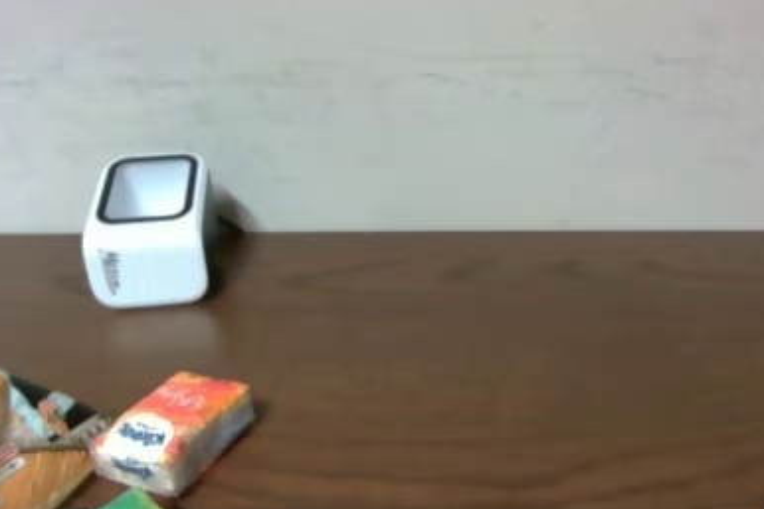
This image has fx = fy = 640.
- Using screen coordinates where y increases downward, is the dy needed to move a cursor from the small orange packet @ (173, 432) to the white barcode scanner positive or negative?
(1) negative
(2) positive
- 1
- In the picture, is moving to the white barcode scanner from the centre a move away from or towards the left edge?
(1) towards
(2) away from
- 1
- The small orange packet @ (173, 432) would linger in the frame longest under a pan in which direction, left or right?
(1) right
(2) left
- 2
